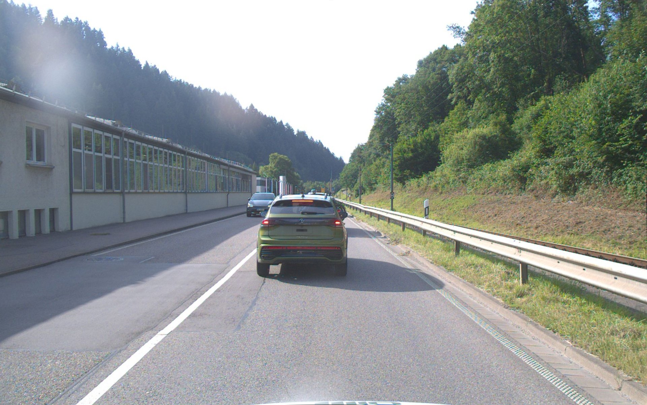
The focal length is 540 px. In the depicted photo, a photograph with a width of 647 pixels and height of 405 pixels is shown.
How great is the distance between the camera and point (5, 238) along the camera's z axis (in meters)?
16.0

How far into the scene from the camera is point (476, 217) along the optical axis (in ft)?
122

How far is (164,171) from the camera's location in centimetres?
3183

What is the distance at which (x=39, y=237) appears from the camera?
16666 millimetres

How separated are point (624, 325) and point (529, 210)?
1076 inches

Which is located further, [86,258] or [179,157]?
[179,157]

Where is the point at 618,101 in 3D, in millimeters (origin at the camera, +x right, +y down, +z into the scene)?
(14682, -4740, 27603)

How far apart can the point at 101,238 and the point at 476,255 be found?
1157cm

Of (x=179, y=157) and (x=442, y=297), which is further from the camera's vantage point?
(x=179, y=157)

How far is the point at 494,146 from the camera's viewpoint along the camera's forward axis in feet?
179

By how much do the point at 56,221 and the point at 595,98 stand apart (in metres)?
26.8

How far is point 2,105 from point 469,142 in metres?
46.2

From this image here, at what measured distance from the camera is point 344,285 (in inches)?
366

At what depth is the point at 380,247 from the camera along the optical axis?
1624cm

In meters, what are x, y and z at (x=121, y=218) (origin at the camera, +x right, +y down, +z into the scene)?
(-9.48, 0.85, 24.90)

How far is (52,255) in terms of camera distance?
12.5 metres

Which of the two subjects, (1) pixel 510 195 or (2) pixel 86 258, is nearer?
(2) pixel 86 258

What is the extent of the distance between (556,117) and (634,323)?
30.1m

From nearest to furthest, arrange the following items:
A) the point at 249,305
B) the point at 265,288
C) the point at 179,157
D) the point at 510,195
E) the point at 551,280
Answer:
the point at 249,305 < the point at 551,280 < the point at 265,288 < the point at 179,157 < the point at 510,195

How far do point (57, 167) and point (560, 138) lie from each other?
87.9 feet

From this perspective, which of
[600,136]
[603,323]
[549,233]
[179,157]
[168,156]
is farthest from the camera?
[179,157]

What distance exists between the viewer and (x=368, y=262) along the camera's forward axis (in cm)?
1238

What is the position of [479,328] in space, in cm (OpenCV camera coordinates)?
(178, 145, 642)
